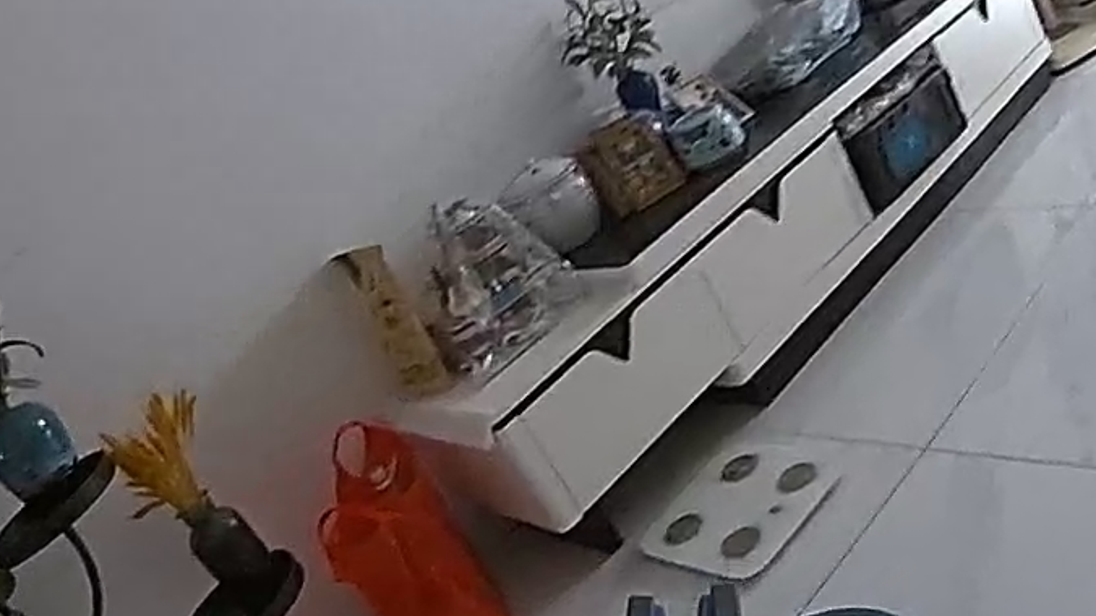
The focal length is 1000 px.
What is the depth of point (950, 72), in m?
2.207
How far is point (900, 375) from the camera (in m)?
1.736
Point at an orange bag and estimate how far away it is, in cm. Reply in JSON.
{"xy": [398, 550], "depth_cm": 150.6}
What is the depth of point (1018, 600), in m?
1.179
